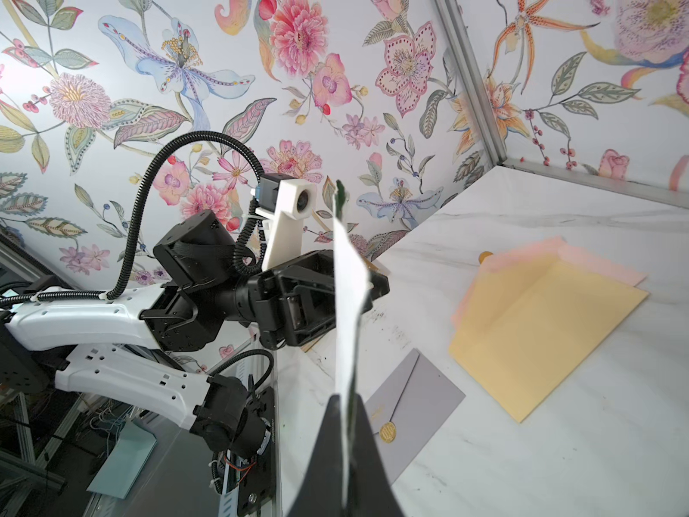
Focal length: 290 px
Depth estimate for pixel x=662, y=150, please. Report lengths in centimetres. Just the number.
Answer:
43.1
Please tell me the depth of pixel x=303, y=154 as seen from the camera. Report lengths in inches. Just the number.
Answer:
26.8
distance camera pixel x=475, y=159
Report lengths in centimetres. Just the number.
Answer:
78.6
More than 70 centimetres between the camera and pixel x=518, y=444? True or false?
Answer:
False.
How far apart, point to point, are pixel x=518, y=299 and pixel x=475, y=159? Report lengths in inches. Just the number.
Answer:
18.3
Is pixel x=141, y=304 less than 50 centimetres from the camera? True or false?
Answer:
True.
